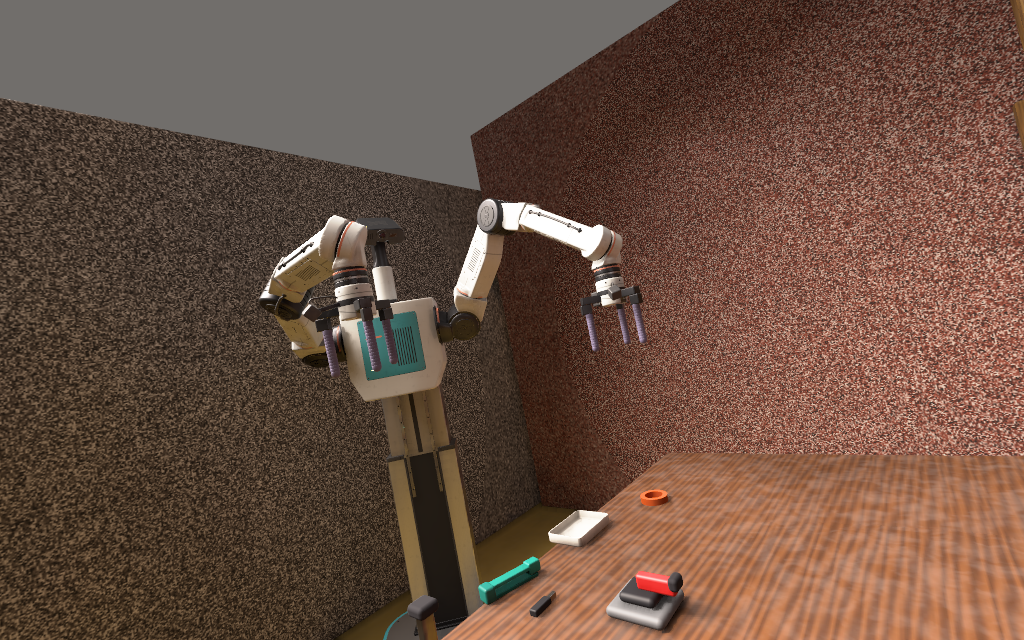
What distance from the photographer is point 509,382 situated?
10.887 feet

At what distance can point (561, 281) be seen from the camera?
2991 millimetres

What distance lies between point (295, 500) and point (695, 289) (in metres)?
2.26

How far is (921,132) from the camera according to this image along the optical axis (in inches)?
71.70

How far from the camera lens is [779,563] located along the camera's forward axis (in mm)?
764

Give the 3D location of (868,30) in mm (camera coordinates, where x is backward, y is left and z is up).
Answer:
(-1898, -1502, 1219)

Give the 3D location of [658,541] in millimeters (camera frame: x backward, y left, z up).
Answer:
(-919, -299, -452)

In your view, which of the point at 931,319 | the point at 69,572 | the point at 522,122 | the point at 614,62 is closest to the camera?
the point at 69,572

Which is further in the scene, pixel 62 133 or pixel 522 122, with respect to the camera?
pixel 522 122

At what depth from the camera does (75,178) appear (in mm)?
1709

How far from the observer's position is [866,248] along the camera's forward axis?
1.96 m

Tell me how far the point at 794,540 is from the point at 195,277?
226.7 centimetres

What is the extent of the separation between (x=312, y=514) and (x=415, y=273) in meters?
1.45

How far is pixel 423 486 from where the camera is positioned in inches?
63.56

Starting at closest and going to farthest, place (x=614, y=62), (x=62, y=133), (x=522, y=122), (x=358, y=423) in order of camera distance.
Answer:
(x=62, y=133) → (x=358, y=423) → (x=614, y=62) → (x=522, y=122)

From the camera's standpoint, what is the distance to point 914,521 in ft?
2.66

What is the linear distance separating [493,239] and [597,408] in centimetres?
182.1

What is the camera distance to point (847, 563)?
28.69 inches

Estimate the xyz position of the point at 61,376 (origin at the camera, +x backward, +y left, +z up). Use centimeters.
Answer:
(-158.5, 158.4, -19.9)

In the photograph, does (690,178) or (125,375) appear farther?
(690,178)

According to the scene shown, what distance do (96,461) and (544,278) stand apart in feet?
7.82

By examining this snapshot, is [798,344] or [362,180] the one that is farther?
[362,180]

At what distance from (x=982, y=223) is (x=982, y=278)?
8.31 inches
